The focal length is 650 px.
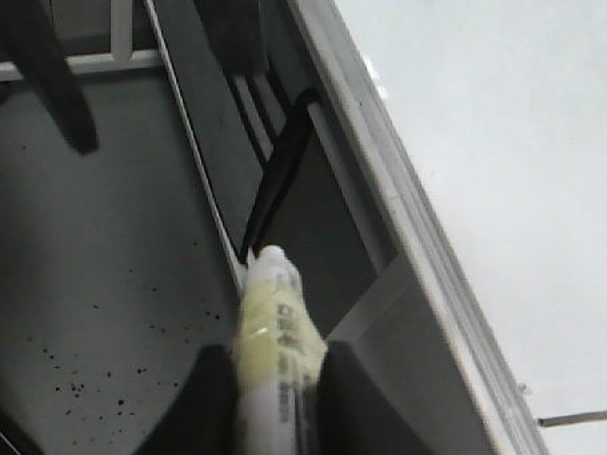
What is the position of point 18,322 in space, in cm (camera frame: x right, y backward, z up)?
(-48.1, -109.3, -15.9)

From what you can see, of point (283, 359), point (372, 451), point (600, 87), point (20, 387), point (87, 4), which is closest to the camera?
point (372, 451)

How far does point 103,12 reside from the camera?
116.4cm

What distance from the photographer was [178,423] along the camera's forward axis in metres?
0.09

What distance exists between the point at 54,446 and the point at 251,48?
3.273 feet

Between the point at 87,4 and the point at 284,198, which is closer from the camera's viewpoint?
the point at 284,198

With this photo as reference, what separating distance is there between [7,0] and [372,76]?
0.22 metres

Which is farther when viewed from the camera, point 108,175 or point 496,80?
point 108,175

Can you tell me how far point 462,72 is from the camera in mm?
304

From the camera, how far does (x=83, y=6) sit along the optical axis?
1142 millimetres

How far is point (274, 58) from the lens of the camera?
50.3 centimetres

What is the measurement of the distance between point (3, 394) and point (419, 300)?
935 millimetres

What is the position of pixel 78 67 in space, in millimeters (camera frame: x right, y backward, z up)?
(-438, -1258, 311)

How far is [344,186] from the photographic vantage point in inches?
17.62

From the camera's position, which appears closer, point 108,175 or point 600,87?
point 600,87

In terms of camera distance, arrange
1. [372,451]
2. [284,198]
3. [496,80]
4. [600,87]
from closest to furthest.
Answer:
[372,451] < [600,87] < [496,80] < [284,198]

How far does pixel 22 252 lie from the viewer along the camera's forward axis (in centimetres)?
115.1

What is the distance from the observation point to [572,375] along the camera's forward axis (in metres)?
0.26

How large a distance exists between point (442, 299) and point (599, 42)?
0.13 m

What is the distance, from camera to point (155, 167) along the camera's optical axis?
4.143ft

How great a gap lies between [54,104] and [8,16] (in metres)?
0.02

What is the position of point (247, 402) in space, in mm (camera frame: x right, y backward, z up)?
(-9, -103, -27)

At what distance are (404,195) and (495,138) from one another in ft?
0.15
